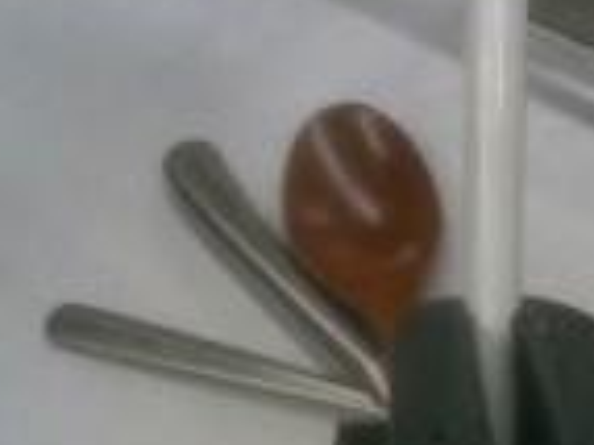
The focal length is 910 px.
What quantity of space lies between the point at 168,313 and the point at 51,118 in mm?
95

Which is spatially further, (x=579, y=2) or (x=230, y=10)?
(x=230, y=10)

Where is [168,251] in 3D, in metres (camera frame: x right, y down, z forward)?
(-0.036, 0.009, 0.268)

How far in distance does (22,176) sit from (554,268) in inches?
6.78

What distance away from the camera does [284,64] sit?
0.978 feet

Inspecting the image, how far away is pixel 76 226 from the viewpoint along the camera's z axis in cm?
28.4

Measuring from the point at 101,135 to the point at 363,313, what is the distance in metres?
0.125

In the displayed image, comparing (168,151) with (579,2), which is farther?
(168,151)

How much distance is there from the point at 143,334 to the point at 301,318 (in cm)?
4.5

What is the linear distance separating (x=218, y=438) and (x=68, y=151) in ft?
0.393

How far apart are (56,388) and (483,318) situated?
18.9 centimetres

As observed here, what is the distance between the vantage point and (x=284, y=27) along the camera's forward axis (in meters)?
0.308

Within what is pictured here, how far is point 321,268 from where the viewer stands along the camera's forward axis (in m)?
0.229

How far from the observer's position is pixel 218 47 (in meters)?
0.311

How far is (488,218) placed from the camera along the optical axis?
0.087 metres

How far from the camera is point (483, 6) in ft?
0.292

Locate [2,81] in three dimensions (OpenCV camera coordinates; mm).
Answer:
(-100, -48, 333)

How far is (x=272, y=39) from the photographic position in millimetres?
307

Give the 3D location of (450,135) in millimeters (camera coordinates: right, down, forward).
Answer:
(45, -25, 261)

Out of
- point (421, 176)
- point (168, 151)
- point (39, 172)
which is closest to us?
point (421, 176)

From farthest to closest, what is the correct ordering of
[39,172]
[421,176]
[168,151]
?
[39,172] > [168,151] > [421,176]

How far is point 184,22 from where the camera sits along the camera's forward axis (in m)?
0.323

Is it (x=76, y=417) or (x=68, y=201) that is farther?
(x=68, y=201)
